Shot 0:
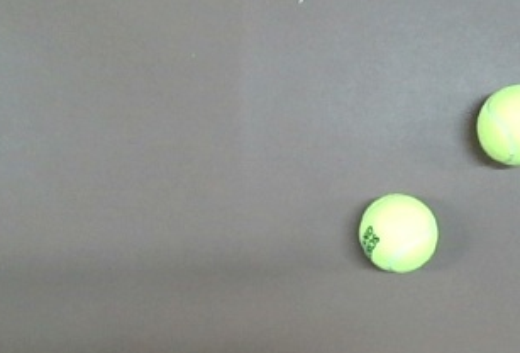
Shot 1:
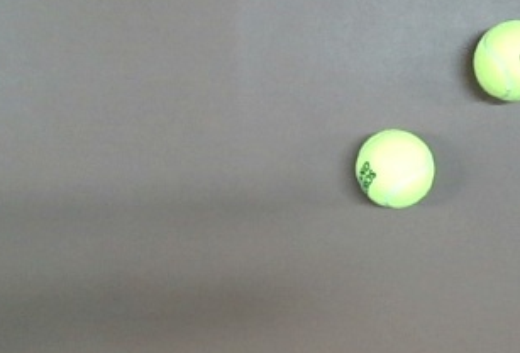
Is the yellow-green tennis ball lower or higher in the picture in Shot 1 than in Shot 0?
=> higher
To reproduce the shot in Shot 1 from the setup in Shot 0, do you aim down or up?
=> down
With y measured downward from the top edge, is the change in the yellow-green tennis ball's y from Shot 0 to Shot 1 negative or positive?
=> negative
